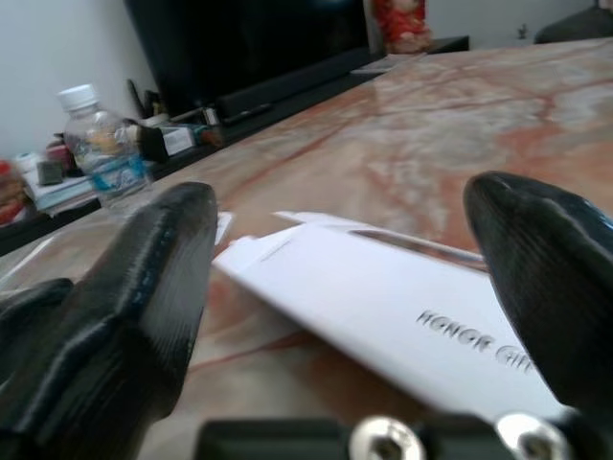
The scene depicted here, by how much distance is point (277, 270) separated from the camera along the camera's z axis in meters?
0.208

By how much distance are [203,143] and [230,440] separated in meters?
1.156

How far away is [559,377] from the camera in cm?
7.0

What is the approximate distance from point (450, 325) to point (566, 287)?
3.22 inches

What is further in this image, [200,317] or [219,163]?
[219,163]

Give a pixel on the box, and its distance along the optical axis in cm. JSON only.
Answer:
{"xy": [402, 306], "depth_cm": 15.6}

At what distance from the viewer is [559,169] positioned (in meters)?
0.294

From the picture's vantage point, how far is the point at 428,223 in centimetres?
27.2

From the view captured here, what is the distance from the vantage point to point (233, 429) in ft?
0.158

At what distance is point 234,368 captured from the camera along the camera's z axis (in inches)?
7.90

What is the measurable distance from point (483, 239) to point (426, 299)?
0.069 meters

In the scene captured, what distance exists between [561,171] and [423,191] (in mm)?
102

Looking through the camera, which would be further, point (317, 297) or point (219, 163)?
point (219, 163)

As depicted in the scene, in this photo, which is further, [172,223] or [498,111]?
[498,111]

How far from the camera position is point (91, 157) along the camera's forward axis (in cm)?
35.8

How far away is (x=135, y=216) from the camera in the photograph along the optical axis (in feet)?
0.241

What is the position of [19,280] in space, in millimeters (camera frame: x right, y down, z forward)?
(-259, 51, 348)

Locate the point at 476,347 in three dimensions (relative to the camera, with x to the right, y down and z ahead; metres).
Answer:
(0.058, 0.042, 0.129)
